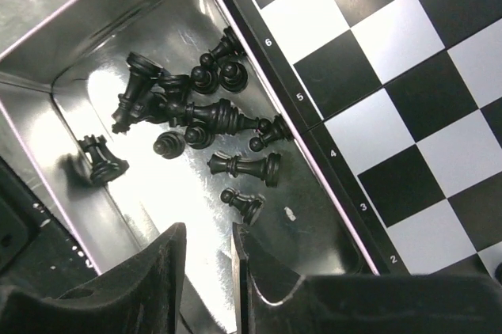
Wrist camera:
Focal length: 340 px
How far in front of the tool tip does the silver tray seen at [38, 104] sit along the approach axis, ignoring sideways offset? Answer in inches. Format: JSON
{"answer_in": 3.0}

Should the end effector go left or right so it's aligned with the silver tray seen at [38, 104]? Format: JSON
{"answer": "left"}

